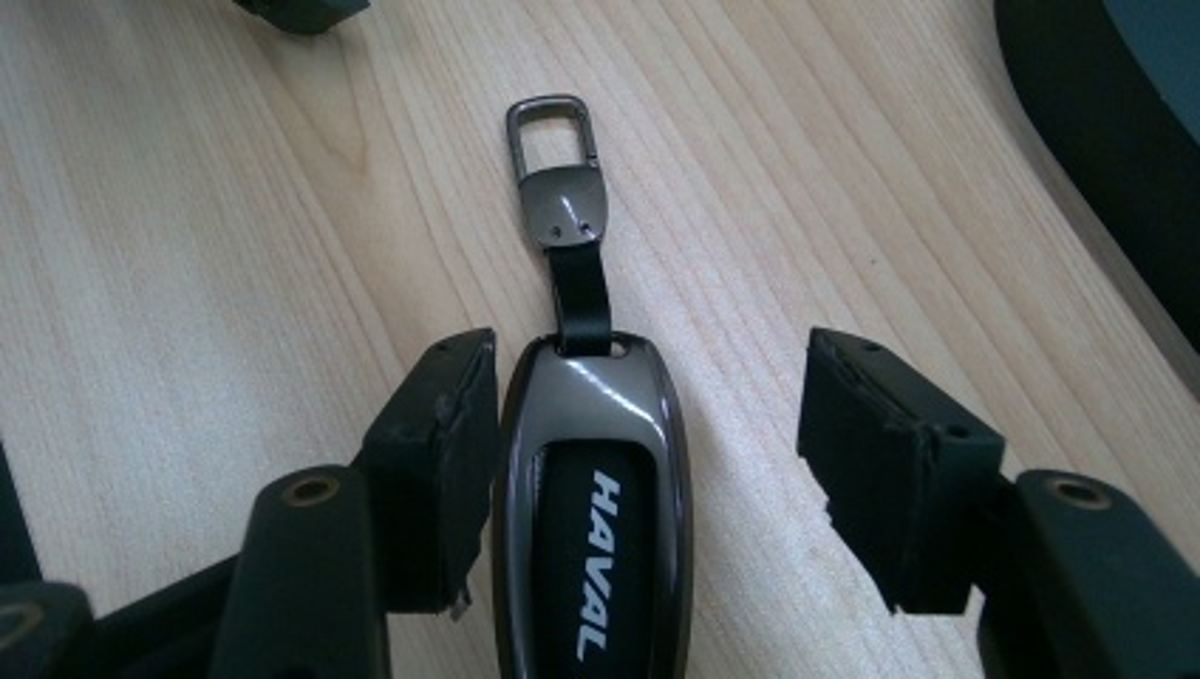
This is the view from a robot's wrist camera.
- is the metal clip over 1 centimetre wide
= Yes.
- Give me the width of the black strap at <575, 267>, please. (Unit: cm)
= 1.1
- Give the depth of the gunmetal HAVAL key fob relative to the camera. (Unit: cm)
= 13.1
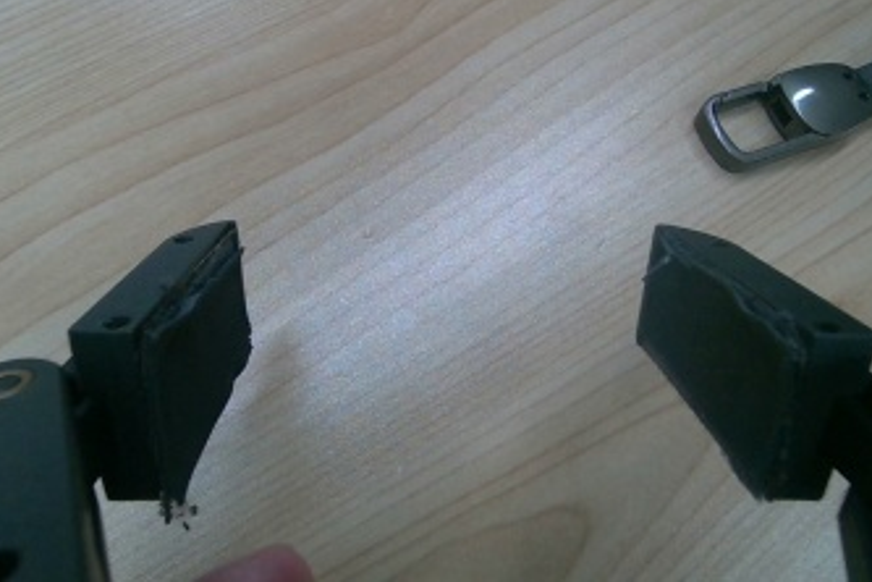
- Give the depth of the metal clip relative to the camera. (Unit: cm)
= 14.2
